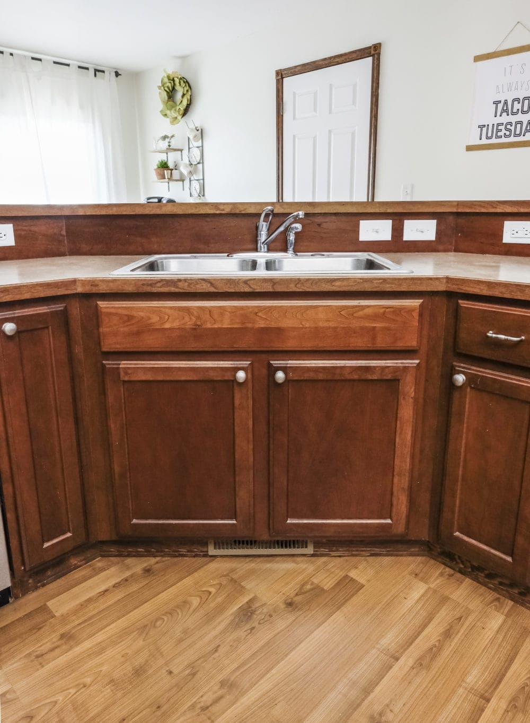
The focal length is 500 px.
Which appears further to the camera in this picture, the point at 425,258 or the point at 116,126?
the point at 116,126

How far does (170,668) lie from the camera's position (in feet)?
3.52

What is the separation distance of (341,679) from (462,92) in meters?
2.80

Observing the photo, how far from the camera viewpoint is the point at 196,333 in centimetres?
123

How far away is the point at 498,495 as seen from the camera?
1219 mm

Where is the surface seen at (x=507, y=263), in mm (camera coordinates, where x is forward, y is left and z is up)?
(1436, -699, 282)

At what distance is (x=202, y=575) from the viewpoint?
1.36 meters

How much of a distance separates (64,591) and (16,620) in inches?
5.1

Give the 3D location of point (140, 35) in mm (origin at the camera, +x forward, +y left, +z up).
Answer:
(4102, 1027, 2683)

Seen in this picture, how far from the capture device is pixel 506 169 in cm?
254

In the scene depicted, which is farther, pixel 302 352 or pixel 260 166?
pixel 260 166

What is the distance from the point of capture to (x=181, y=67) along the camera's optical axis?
4.60 metres

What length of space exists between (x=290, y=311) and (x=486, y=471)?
0.63 metres

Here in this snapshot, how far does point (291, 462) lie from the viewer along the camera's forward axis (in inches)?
52.5

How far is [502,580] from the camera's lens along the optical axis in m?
1.29

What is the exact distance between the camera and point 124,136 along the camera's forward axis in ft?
17.1

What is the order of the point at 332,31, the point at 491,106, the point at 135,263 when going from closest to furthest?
1. the point at 135,263
2. the point at 491,106
3. the point at 332,31

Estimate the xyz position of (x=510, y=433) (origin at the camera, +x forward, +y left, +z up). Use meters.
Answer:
(1.17, -0.58, -0.17)

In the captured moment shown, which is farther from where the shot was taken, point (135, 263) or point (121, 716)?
point (135, 263)

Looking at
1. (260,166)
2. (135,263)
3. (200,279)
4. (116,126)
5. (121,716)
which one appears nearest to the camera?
(121,716)

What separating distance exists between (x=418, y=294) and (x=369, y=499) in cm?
57

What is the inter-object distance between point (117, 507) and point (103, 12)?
376cm

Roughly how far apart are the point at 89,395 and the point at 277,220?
851 mm
